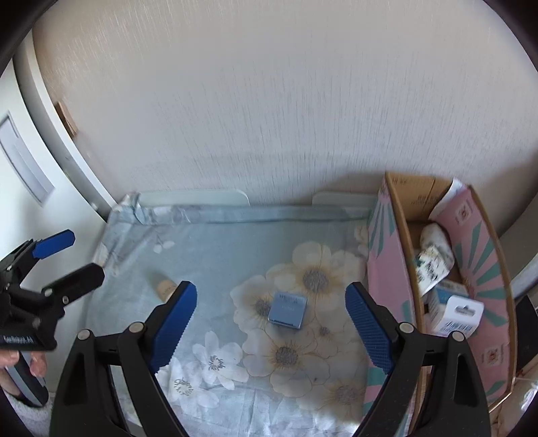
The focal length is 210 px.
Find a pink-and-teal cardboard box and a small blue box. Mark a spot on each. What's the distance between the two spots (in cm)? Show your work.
Pink-and-teal cardboard box: at (387, 269), depth ≈ 17.8 cm
Small blue box: at (287, 309), depth ≈ 19.2 cm
Difference in the image plane ≈ 10.7 cm
Depth difference = 19.2 - 17.8 = 1.4 cm
Total distance = √(difference in the image plane² + depth difference²) = √(10.7² + 1.4²) = 10.8 cm
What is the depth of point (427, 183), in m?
0.198
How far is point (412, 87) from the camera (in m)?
0.128
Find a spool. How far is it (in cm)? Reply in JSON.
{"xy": [166, 287], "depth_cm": 22.5}
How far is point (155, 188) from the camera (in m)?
0.309
